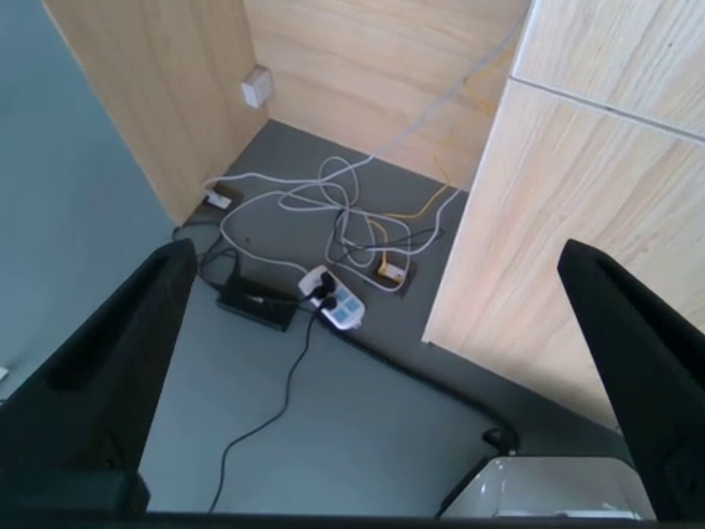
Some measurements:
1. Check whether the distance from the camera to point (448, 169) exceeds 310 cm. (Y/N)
N.
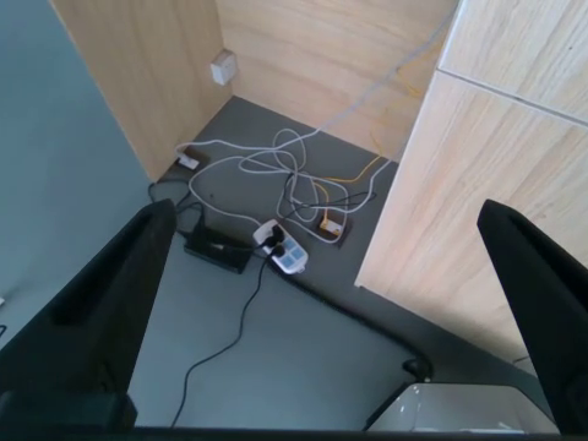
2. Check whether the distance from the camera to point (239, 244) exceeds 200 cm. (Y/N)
N.
